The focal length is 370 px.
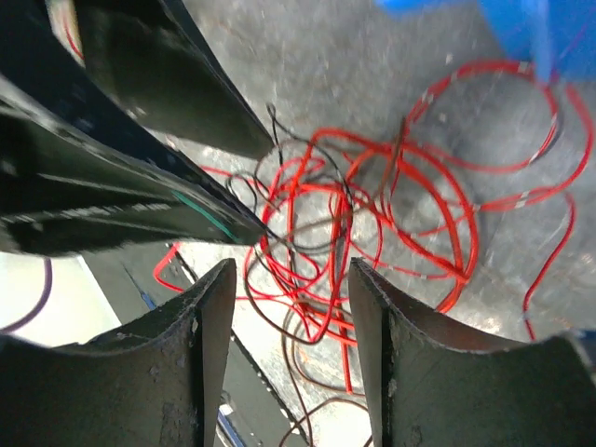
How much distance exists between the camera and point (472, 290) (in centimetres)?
16.8

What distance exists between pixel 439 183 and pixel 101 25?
0.15 m

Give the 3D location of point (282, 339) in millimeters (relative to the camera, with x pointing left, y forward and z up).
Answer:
(9, 237, -75)

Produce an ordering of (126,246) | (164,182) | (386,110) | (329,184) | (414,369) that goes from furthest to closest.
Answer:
(329,184), (386,110), (126,246), (164,182), (414,369)

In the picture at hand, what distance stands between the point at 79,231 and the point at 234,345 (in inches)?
6.67

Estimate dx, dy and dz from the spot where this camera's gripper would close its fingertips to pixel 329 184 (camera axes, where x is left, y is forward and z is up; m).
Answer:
(-0.021, 0.055, 0.040)

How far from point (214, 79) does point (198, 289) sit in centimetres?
7.8

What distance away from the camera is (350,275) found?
0.454ft

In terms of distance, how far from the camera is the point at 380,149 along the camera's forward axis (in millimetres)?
186

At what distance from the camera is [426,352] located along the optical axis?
0.06 m

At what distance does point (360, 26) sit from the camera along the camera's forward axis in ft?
0.60

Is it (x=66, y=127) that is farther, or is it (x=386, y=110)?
(x=386, y=110)

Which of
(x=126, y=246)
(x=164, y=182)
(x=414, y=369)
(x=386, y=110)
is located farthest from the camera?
(x=386, y=110)

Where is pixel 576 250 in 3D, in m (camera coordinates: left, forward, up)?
(-0.113, 0.144, -0.011)

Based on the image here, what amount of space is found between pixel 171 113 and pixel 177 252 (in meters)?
0.17

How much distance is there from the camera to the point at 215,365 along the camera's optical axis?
0.11 metres

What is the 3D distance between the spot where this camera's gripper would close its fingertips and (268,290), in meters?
0.10

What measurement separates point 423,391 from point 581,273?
0.403 ft

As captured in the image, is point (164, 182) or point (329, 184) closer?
point (164, 182)

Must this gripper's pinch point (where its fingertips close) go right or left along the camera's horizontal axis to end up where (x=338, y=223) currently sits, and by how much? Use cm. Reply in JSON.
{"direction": "right", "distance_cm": 2.6}

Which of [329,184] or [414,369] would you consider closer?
[414,369]

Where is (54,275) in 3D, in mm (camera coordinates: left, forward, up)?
(295, 439, -62)

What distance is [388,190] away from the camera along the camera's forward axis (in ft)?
0.61

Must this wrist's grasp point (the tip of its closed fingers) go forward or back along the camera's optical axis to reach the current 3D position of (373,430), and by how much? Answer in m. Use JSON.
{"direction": "back", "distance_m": 0.045}

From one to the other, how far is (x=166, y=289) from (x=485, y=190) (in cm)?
25.0

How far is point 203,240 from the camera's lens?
139 millimetres

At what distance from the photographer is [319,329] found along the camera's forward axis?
0.707ft
